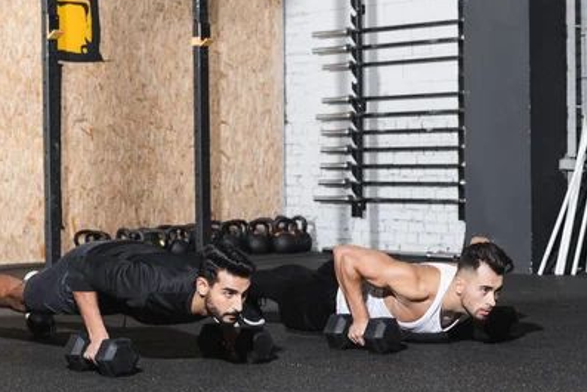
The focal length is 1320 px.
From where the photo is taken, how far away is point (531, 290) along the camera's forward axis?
271 inches

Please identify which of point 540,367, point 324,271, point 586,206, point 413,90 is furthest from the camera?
point 413,90

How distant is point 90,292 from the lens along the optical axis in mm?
4327

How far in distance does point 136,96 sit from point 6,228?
4.44 feet

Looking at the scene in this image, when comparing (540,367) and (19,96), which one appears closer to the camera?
(540,367)

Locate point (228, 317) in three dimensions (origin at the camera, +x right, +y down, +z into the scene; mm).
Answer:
(-203, 379, 4134)

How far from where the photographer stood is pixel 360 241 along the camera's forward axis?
9715 mm

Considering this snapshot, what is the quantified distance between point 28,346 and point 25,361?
15.2 inches

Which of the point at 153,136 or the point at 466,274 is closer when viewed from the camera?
the point at 466,274

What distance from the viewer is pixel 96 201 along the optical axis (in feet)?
31.0

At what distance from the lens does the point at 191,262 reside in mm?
4489

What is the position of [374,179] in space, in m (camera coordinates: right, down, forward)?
(0.60, -0.12, 9.62)

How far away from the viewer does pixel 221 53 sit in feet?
32.8

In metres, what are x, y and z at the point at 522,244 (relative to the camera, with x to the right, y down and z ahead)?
(1.35, 0.29, 7.76)

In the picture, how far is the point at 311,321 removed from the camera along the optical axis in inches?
207

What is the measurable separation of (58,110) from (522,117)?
8.82 feet

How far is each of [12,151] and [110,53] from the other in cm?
102

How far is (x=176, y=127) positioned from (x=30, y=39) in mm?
1306

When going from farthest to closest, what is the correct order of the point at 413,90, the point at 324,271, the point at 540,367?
the point at 413,90, the point at 324,271, the point at 540,367

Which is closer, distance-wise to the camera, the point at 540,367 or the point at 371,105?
the point at 540,367

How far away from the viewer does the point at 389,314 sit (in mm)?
4881

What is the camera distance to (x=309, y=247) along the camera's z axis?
383 inches

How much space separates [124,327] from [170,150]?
4.28m
